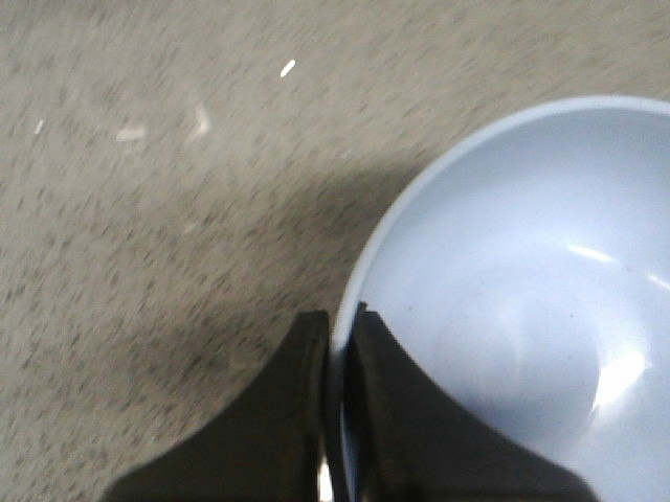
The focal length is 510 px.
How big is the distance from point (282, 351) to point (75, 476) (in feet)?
0.514

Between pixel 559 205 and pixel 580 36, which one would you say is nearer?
pixel 559 205

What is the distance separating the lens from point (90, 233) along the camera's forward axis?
22.5 centimetres

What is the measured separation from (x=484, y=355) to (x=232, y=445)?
4.49 inches

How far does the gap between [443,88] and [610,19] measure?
10.2 centimetres

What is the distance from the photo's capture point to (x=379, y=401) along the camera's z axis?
0.267 ft

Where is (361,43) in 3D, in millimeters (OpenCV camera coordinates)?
(13, -92, 258)

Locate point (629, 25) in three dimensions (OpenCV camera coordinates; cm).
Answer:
(15.6, -10.7, 27.4)

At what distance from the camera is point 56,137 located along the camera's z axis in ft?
0.766

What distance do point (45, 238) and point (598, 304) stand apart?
0.217 m

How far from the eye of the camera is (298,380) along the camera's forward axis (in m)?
0.086

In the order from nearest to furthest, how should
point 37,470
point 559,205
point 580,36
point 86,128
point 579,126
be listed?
point 579,126, point 559,205, point 37,470, point 86,128, point 580,36

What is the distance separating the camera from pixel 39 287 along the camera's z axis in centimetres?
21.8

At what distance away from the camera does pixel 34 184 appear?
0.228 m

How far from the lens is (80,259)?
0.727ft

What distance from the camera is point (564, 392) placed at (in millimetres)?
164

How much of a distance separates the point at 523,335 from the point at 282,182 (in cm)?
12.5

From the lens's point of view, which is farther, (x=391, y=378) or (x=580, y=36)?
(x=580, y=36)

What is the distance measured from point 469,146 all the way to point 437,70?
145 millimetres

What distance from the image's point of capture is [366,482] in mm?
79

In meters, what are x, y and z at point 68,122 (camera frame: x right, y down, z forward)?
(-0.122, -0.048, 0.235)

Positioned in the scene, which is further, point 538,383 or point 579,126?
point 538,383

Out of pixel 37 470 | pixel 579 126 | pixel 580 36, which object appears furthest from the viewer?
pixel 580 36
